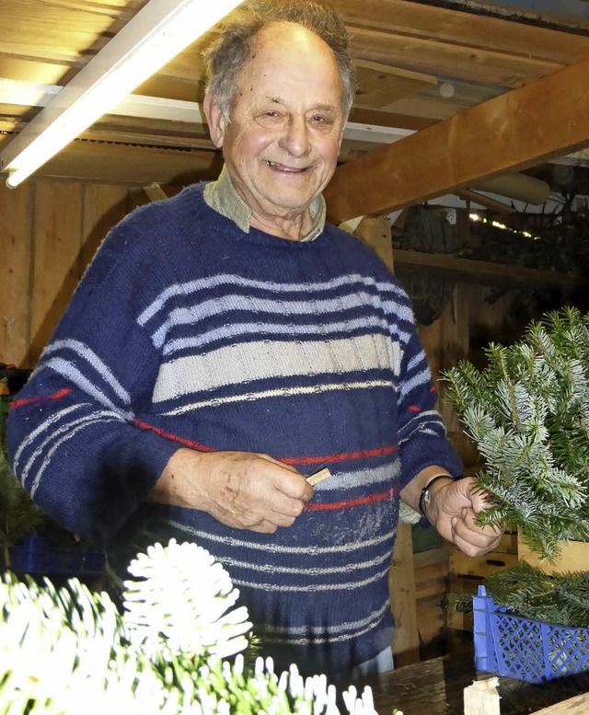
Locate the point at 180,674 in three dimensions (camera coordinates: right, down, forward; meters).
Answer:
(-0.05, 0.14, 0.39)

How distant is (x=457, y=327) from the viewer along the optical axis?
5555 millimetres

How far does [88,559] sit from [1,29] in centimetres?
145

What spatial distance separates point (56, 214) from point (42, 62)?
1.82 m

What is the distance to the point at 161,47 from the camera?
1947mm

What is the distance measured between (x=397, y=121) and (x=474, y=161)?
51 centimetres

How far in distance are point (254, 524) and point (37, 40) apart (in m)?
1.90

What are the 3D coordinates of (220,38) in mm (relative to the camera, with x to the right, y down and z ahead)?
(-136, -584, 1599)

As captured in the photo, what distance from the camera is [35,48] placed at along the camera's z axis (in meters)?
2.52

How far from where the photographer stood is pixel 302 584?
138cm

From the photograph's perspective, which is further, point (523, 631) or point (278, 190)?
point (278, 190)

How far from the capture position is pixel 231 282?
4.73 feet

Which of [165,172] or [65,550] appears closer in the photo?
[65,550]

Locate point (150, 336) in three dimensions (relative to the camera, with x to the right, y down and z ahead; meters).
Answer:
(-0.22, -0.03, 1.34)

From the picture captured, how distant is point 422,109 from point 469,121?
30cm

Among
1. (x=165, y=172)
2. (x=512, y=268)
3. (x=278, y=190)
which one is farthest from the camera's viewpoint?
(x=512, y=268)

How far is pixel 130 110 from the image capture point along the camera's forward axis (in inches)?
124

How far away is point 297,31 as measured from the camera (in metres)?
1.53

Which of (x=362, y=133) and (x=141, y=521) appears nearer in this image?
(x=141, y=521)

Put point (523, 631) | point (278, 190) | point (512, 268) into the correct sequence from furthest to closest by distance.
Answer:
point (512, 268)
point (278, 190)
point (523, 631)

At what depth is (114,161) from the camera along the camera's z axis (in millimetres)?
3865

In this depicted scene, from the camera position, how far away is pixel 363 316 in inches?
62.4

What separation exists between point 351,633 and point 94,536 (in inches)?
24.4
